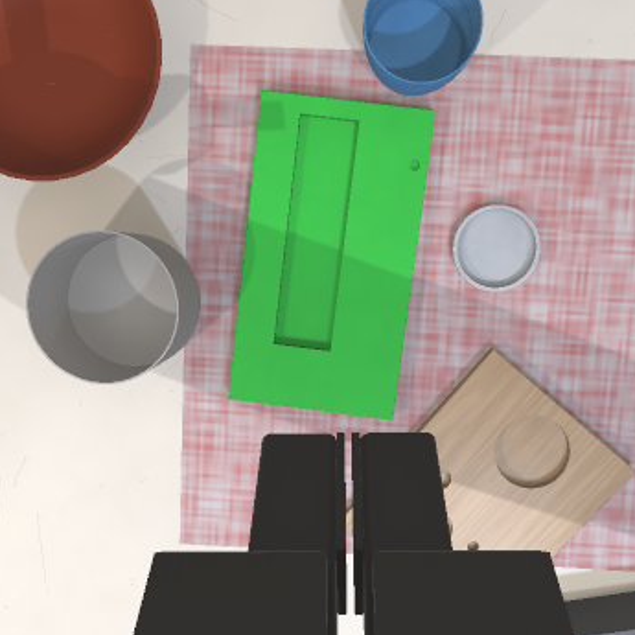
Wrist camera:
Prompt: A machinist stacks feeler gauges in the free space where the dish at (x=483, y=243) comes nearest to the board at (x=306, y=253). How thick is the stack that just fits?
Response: about 22mm

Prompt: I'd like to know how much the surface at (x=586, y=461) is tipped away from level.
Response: about 0 deg

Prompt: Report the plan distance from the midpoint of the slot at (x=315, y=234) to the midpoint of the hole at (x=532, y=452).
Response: about 192mm

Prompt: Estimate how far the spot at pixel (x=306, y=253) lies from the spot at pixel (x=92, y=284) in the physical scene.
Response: about 137mm

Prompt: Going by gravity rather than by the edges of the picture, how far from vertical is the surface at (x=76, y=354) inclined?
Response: about 1 deg

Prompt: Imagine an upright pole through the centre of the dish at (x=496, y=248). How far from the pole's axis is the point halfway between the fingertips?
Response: about 97mm

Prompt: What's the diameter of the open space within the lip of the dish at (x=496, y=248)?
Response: about 48mm

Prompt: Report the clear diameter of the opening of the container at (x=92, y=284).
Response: about 84mm

